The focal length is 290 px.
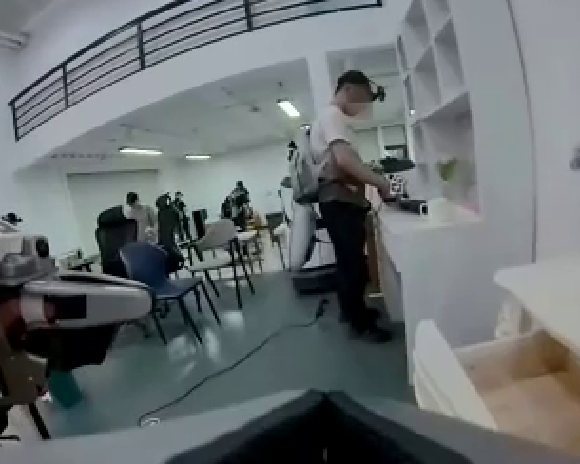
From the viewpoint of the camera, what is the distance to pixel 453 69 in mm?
1155

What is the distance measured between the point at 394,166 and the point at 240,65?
2288mm

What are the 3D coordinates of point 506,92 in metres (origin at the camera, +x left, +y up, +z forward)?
(-0.840, 0.576, 0.909)

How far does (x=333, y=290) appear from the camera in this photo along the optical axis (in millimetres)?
2641

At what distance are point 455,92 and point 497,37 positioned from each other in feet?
0.99

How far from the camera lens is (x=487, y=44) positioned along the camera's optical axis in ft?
2.91

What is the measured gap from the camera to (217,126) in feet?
15.41

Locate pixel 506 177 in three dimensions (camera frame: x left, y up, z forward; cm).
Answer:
(-87.0, 23.6, 97.7)

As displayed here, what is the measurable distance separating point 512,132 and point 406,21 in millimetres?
1115

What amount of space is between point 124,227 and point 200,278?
3.261 ft

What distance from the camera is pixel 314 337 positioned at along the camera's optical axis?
1961 mm

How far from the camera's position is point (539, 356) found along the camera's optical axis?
39.6cm

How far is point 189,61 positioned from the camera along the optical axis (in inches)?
133.34

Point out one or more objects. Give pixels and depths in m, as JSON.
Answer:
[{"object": "open drawer", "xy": [561, 417], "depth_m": 0.285}]

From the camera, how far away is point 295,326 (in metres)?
2.20

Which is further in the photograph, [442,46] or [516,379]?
[442,46]

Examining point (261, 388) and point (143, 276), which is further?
point (143, 276)

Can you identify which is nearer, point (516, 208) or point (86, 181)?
point (516, 208)
